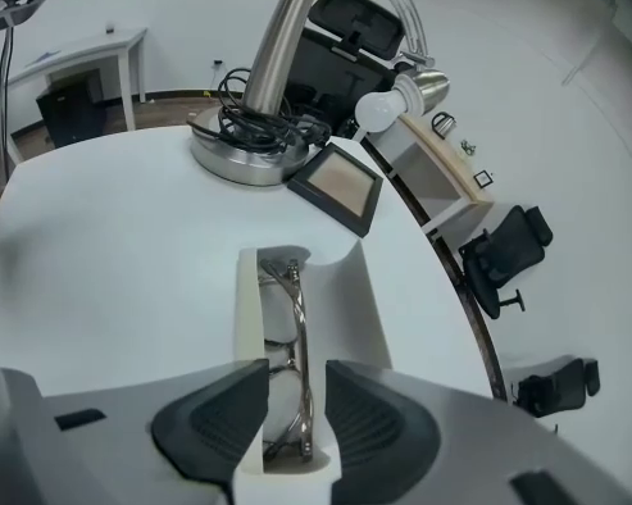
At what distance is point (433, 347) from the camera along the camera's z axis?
0.223 m

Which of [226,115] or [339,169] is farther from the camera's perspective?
[339,169]

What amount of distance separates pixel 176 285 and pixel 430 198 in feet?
8.305

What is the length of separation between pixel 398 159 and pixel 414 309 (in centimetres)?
258.1

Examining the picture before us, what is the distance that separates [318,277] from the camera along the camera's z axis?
0.633ft

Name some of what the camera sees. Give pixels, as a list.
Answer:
- smooth white case (348, 312)

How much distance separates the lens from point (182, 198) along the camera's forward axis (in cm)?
16.8

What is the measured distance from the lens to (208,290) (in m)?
0.139

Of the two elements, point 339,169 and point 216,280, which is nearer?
point 216,280

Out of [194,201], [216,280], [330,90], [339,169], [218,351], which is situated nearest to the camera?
[218,351]

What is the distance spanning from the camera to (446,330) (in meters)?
0.250

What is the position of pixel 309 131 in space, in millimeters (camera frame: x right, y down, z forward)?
(-6, -164, 241)

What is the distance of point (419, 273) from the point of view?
276mm

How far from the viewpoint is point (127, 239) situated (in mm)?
124

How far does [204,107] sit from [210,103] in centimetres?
13.2

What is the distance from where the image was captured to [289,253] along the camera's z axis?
18.8 cm

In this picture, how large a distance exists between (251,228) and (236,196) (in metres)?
0.046

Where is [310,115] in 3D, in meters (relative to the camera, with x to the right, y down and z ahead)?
(-0.011, -0.692, 0.879)
